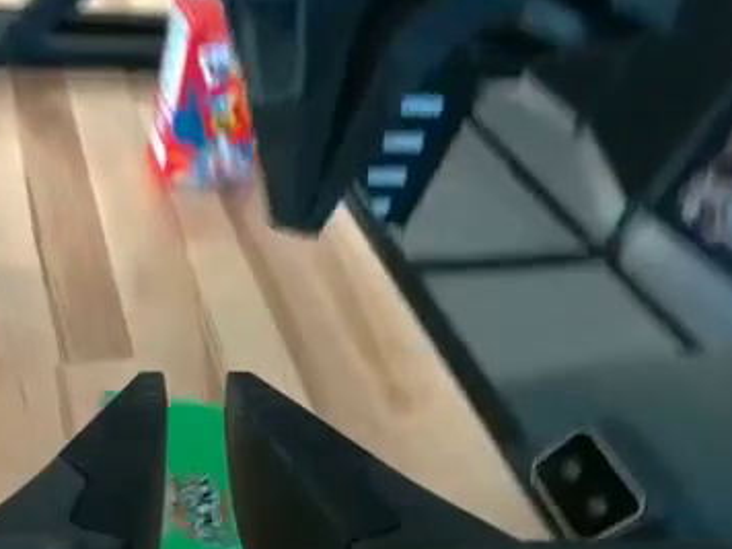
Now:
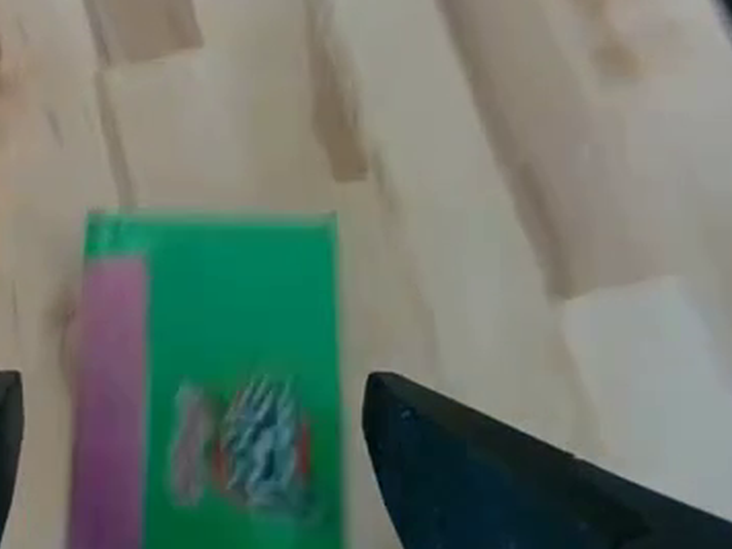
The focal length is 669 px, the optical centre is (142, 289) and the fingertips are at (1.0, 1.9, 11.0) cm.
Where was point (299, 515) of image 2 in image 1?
[222, 544]
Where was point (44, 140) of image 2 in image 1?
[15, 407]
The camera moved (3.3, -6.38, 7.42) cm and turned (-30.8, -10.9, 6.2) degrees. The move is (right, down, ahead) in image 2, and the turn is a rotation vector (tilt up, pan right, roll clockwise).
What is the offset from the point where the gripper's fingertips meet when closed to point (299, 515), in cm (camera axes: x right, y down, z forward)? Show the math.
Same point in image 1: (222, 544)
Lens distortion: small
With the camera's turn undone = (222, 544) rotated by (30.8, 10.9, -6.2) degrees = (359, 157)
Parallax in y = 157 - 515 = -358 px
Pixels from centre = 157 - 289 = -132 px
Depth = (focal length * move down - pixels from centre * move ahead) / parallax = (669 * (-6.38) - (-132) * 7.42) / (-358) = (-4268.22 - (-979.44)) / (-358) = -3288.78 / (-358) = 9.2 cm
Right of the camera = (x - centre x) * depth / focal length = (299 - 142) * 9.2 / 669 = 2.2 cm
Down from the camera = (y - centre y) * depth / focal length = (515 - 289) * 9.2 / 669 = 3.1 cm
Offset = (right, down, depth) - fingertips = (2.2, 3.1, 9.2) - (1.0, 1.9, 11.0) = (1.2, 1.2, -1.8) cm
Between the fingers? yes
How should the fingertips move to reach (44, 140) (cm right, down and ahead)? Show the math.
Same point in image 1: (15, 407)
Lens distortion: small
With the camera's turn undone = (15, 407) rotated by (30.8, 10.9, -6.2) degrees = (137, 42)
Parallax in y = 42 - 140 = -98 px
Pixels from centre = 42 - 289 = -247 px
Depth = (focal length * move down - pixels from centre * move ahead) / parallax = (669 * (-6.38) - (-247) * 7.42) / (-98) = (-4268.22 - (-1832.74)) / (-98) = -2435.48 / (-98) = 24.9 cm
Right of the camera = (x - centre x) * depth / focal length = (44 - 142) * 24.9 / 669 = -3.6 cm
Down from the camera = (y - centre y) * depth / focal length = (140 - 289) * 24.9 / 669 = -5.5 cm
Offset = (right, down, depth) - fingertips = (-3.6, -5.5, 24.9) - (1.0, 1.9, 11.0) = (-4.6, -7.4, 13.9) cm
Between the fingers? no
